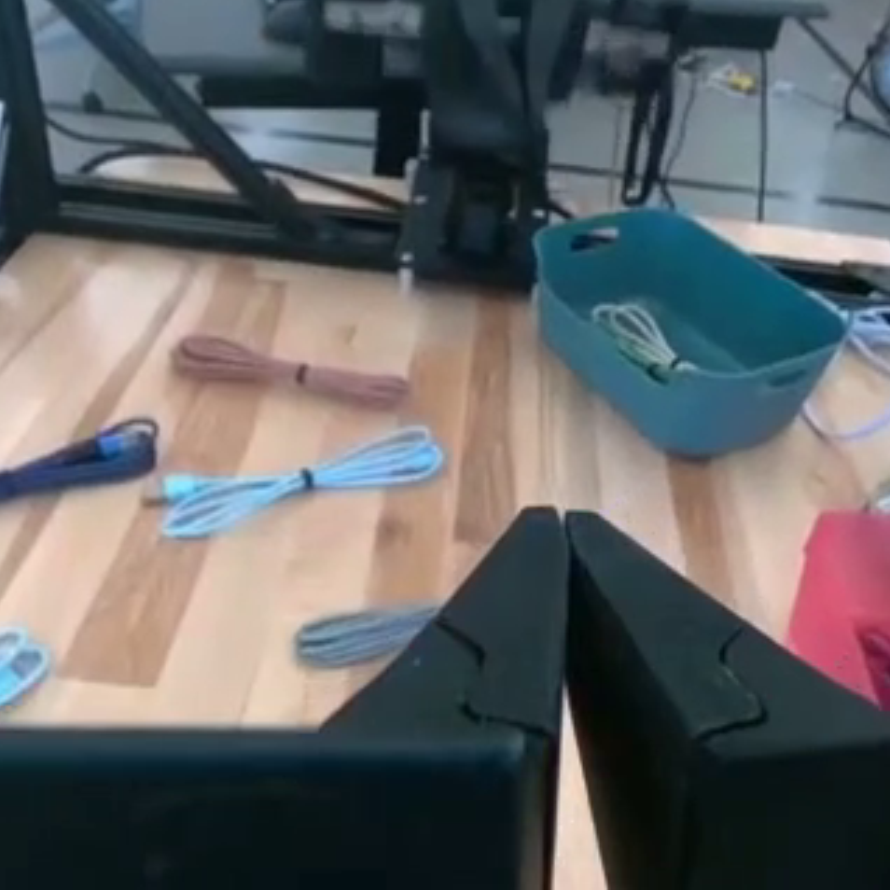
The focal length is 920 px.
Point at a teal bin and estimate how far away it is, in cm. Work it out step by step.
Position in the image: (684, 328)
Edge pixels: (535, 247), (798, 407)
Span in pixels = √((798 - 535)² + (407 - 247)²) = 308 px
Actual span ≈ 21.2 cm
Depth = focal length × actual span / span in pixels = 920 × 21.2 / 308 = 63.3 cm
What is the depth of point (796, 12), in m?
1.082
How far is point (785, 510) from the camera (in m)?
0.561
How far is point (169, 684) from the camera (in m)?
0.419
